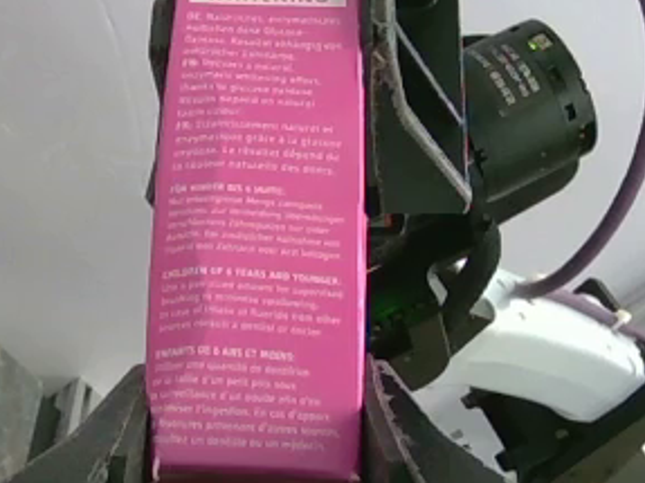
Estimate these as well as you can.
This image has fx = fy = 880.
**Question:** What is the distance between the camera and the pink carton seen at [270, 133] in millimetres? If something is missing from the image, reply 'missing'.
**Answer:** 138

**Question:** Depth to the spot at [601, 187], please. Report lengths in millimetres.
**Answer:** 835

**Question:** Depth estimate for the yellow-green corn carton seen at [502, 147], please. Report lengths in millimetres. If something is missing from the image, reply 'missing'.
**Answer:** missing

